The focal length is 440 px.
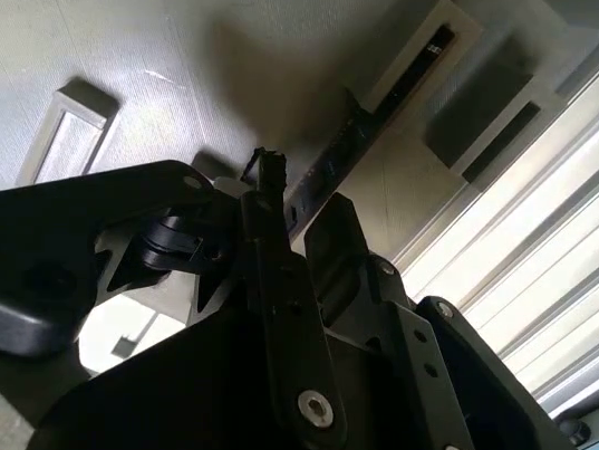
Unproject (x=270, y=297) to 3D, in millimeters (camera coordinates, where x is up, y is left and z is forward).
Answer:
(-13, 5, 81)

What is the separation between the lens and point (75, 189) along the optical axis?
0.08 metres

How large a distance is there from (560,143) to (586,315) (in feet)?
0.31

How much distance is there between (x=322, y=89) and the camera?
0.15 m

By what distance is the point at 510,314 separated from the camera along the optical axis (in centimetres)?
21.2

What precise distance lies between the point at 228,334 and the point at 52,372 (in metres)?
0.03

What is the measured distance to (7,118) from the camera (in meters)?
0.14

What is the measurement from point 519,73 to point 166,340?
12.6 cm

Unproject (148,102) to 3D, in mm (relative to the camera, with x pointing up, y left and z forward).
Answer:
(41, 50, 145)

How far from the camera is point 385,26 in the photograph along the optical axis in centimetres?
13.8

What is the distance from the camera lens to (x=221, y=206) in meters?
0.11

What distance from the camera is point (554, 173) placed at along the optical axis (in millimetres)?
175

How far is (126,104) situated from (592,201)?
0.603 feet

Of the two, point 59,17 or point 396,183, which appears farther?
point 396,183

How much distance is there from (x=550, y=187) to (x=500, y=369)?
0.353ft

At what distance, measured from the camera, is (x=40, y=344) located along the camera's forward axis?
6.2 centimetres

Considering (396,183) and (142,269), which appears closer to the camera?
(142,269)

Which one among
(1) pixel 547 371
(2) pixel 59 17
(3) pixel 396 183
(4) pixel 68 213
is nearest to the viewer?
(4) pixel 68 213

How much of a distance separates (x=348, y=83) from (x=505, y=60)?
0.05m

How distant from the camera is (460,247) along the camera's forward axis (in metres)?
0.19

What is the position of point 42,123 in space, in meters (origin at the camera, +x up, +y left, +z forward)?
(0.033, 0.083, 0.138)

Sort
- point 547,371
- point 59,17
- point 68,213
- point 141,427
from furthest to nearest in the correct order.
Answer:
point 547,371 > point 59,17 > point 68,213 > point 141,427

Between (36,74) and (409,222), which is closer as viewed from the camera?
(36,74)
